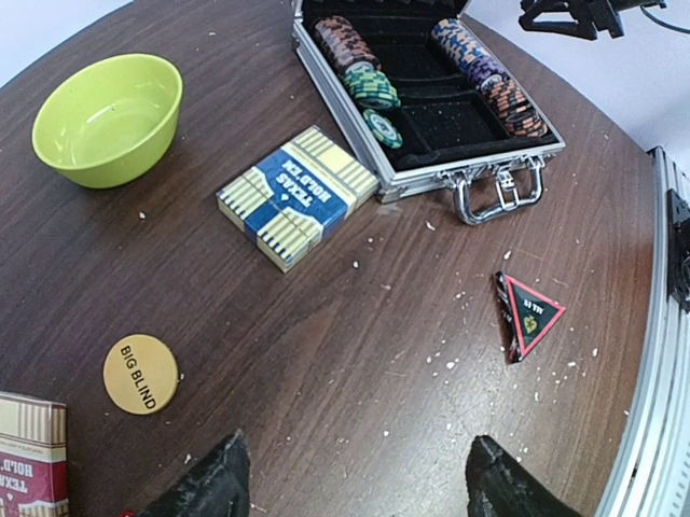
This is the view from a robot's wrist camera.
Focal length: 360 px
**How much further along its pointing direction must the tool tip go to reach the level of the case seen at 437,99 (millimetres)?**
Roughly 286 mm.

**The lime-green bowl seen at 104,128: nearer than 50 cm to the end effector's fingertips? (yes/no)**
Yes.

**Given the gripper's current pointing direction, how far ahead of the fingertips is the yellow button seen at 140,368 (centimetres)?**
7.7 cm in the pointing direction.

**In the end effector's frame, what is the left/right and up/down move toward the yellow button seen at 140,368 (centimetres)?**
Go 12.6 cm to the left and 4.1 cm down.

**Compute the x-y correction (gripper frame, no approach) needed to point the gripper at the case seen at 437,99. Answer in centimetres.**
The sideways and vertical offset from the gripper's axis to the case seen at 437,99 is 7.4 cm to the right and 10.4 cm up.

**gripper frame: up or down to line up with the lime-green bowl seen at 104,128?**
Move the gripper up.

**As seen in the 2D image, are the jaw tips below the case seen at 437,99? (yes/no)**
Yes.

